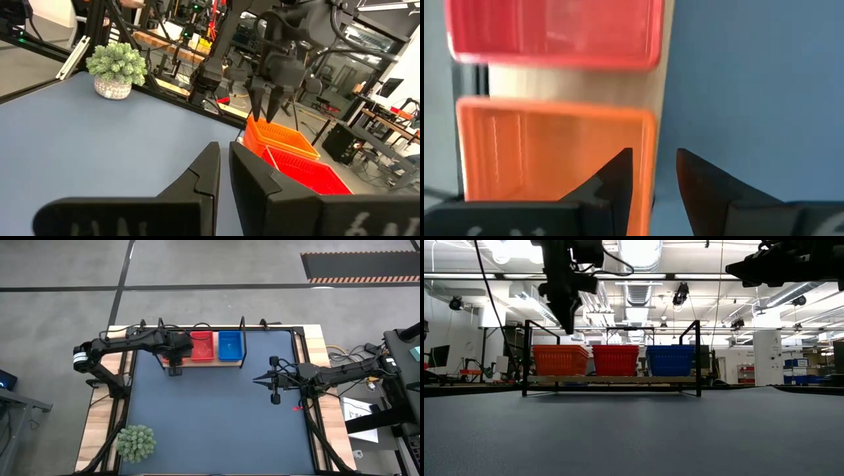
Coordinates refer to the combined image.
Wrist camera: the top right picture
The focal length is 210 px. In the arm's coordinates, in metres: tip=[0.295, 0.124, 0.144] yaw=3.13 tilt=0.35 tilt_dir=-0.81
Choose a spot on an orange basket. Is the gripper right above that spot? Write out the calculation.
Orange basket: pixel (549, 150)
Going straight down, the gripper lands at: (676, 123)
Gap right in the picture ~ -0.146 m
Gap up in the picture ~ -0.032 m
Picture right, in the arm's axes = (cos(yaw), sin(yaw)) = (cos(3.13), sin(3.13)) = (-1.000, 0.012)
Picture up, in the arm's axes = (-sin(yaw), cos(yaw)) = (-0.012, -1.000)
Move = gap right * picture right + gap up * picture up = -0.146 * (-1.000, 0.012) + (-0.032) * (-0.012, -1.000) = (0.146, 0.030) m
New position = tip + move = (0.295, 0.124) + (0.146, 0.030) = (0.441, 0.154) m
Length of the move = sqrt(0.146**2 + 0.030**2) = 0.149 m
Lined up (within 0.02 m)? 0.149 >= 0.02, so no
